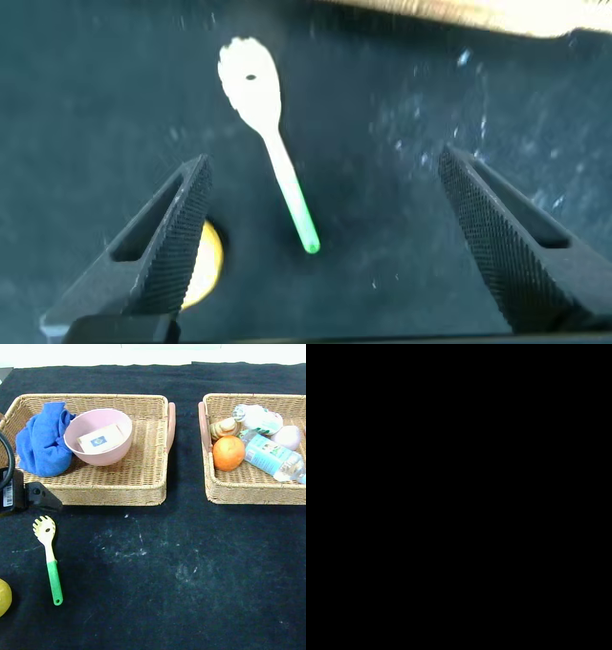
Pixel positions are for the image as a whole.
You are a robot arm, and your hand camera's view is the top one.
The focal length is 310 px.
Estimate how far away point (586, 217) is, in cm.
30.0
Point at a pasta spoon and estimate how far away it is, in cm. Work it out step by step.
Position in the image: (271, 154)
Edges: (235, 38), (308, 252)
Apparent size = √((308 - 235)² + (252 - 38)²) = 226 px
Physical size ≈ 17.8 cm
Distance from the camera = focal length · physical size / apparent size = 310 · 17.8 / 226 = 24.4 cm
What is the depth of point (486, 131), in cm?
25.5
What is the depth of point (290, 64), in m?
0.218
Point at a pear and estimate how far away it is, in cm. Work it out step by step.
Position in the image: (203, 269)
Edges: (197, 303), (216, 232)
Apparent size = √((216 - 197)² + (303 - 232)²) = 73 px
Physical size ≈ 5.3 cm
Distance from the camera = focal length · physical size / apparent size = 310 · 5.3 / 73 = 22.5 cm
